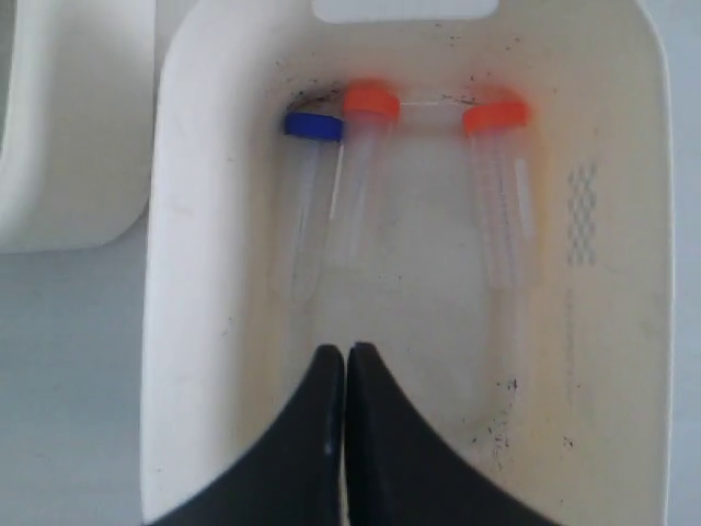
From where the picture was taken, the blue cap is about 0.31 meters away.
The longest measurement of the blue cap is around 0.03 meters.
